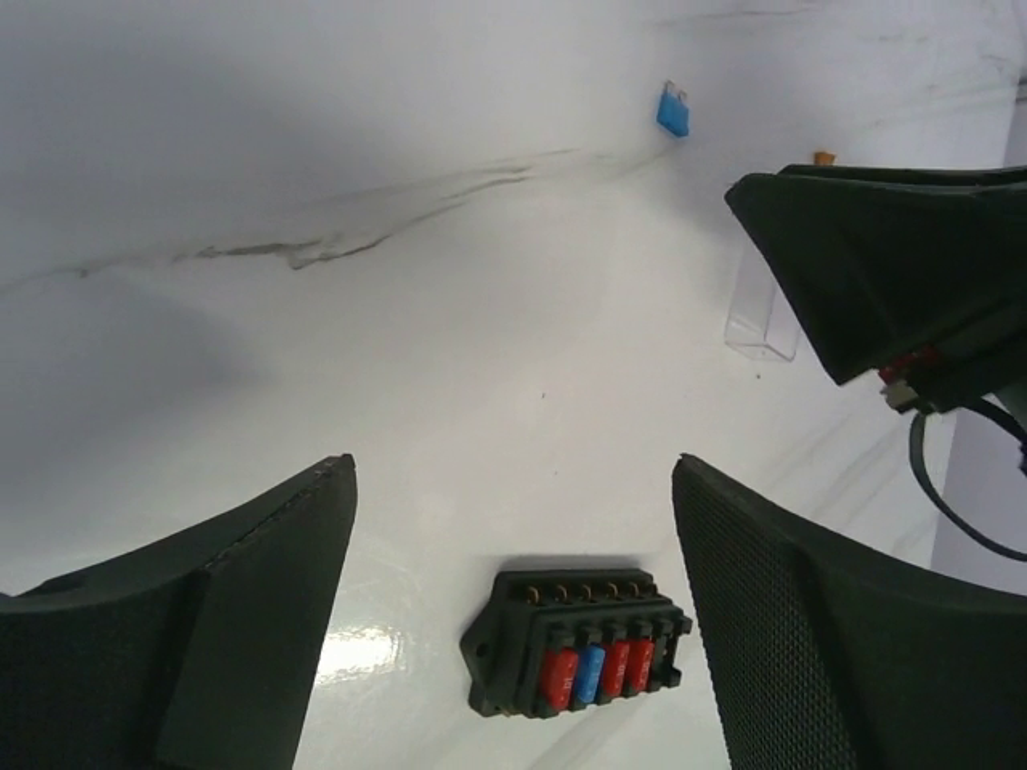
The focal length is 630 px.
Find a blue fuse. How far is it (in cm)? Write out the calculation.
Location: (589, 658)
Endpoints: (583, 701), (593, 646)
Size in the image = sqrt((593 - 583)^2 + (701 - 646)^2) = 56 px
True size: about 1.9 cm
Distance = focal length * true size / size in the image = 630 * 1.9 / 56 = 21.4 cm
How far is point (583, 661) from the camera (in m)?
0.223
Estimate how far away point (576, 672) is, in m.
0.223
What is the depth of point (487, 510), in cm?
23.0
